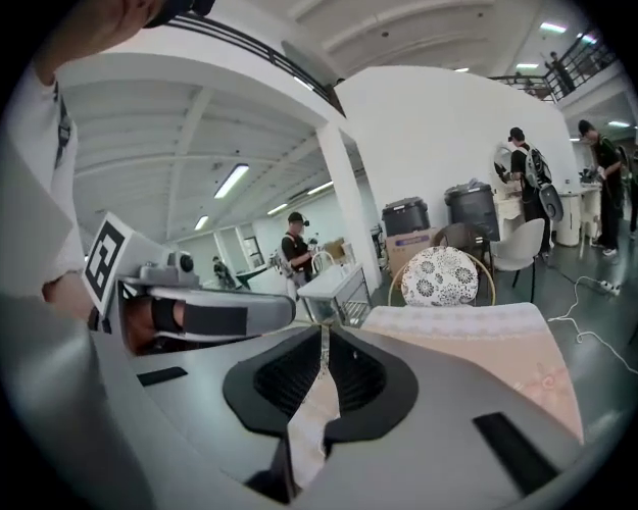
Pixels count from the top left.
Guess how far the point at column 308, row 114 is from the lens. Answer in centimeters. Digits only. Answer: 132.9
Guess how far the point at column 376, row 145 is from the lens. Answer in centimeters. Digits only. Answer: 206.0
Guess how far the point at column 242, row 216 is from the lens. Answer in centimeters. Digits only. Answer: 467.3
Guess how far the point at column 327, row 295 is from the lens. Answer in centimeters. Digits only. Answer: 128.0
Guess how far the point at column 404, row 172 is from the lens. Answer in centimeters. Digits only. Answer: 197.5
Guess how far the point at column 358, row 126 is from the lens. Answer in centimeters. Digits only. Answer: 208.8
